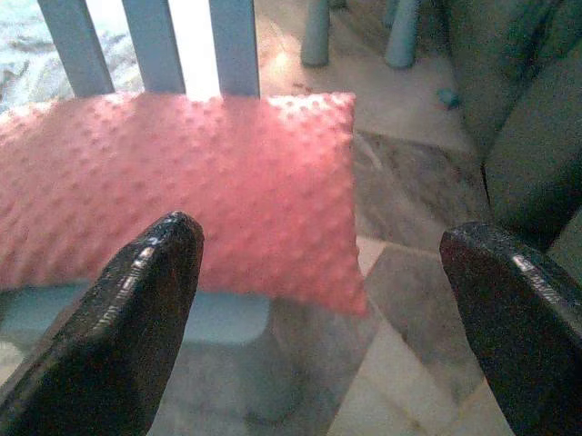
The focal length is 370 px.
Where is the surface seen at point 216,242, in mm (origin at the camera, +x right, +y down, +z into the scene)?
(-59, 26, 294)

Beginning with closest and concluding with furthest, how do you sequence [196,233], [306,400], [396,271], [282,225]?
[196,233] < [282,225] < [306,400] < [396,271]

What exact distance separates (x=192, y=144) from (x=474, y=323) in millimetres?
295

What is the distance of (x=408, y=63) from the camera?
107.4cm

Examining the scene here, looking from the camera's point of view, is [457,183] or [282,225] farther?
[457,183]

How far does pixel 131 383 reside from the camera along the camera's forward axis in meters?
0.06

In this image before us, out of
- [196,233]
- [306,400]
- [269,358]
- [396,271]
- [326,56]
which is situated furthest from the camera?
[326,56]

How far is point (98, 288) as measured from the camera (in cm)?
6.4

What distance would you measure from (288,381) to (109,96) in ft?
1.36

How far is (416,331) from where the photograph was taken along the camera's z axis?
0.62 metres

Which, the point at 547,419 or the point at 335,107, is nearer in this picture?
the point at 547,419

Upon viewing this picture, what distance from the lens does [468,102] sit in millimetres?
820

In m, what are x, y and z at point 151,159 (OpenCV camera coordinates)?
(-0.123, -0.045, 0.325)

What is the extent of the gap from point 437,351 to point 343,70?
0.81 metres

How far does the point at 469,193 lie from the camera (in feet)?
2.63

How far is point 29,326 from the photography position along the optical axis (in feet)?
1.08

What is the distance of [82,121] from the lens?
1.223 ft

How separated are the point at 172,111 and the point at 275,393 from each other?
1.191 feet

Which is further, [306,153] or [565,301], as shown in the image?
[306,153]

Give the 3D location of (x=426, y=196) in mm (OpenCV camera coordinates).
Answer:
(292, -29, 798)

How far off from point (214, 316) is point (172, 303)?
10.30 inches

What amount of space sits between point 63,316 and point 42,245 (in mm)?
296

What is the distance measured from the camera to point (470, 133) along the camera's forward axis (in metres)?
0.84
